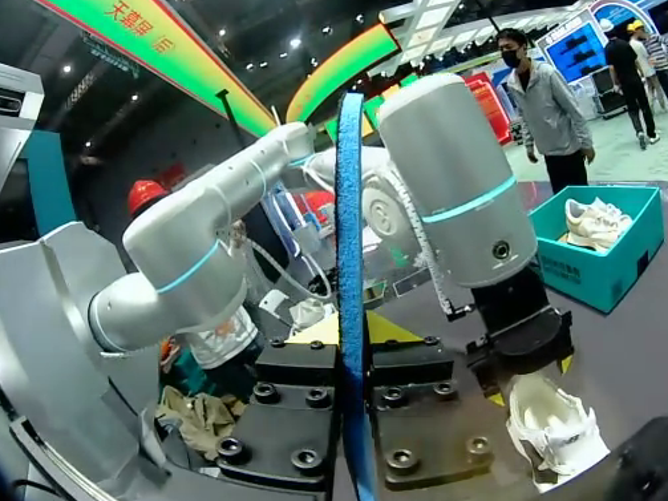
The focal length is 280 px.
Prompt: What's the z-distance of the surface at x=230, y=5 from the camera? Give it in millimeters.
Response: It's about 3852 mm away.

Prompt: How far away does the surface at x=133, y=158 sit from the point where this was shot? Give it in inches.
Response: About 236.6 in.

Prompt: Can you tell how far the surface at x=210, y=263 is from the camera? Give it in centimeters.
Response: The surface at x=210, y=263 sits about 35.6 cm away.

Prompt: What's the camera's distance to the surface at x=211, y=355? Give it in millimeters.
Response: Looks like 1194 mm.

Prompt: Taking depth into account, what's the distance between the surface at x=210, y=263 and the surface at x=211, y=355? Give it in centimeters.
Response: Approximately 105.7 cm.

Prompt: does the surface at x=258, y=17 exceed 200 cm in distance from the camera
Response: yes

